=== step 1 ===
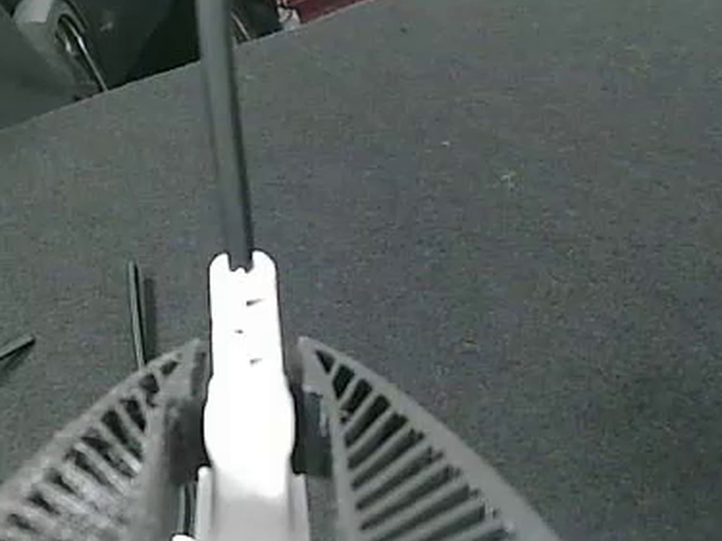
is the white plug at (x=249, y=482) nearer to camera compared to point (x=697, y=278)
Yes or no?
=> Yes.
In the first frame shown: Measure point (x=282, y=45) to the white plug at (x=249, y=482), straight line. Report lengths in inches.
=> It's about 13.4 inches.
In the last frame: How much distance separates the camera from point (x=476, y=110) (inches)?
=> Approximately 14.1 inches.
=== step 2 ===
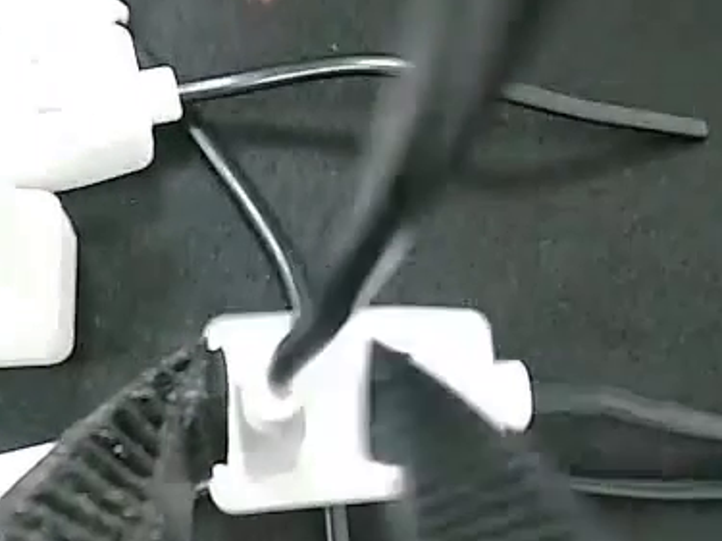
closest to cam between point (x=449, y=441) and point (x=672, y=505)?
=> Point (x=449, y=441), I think.
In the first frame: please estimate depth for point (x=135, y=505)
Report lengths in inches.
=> Roughly 3.8 inches from the viewpoint.
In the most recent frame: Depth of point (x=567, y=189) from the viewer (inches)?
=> Its depth is about 7.8 inches.
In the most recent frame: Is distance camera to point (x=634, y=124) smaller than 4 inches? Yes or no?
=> No.
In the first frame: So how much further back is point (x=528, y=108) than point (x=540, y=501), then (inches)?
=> 4.4 inches farther.
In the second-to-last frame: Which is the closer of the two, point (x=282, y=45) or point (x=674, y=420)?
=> The nearer one is point (x=674, y=420).
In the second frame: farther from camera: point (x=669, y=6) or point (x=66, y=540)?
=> Probably point (x=669, y=6).
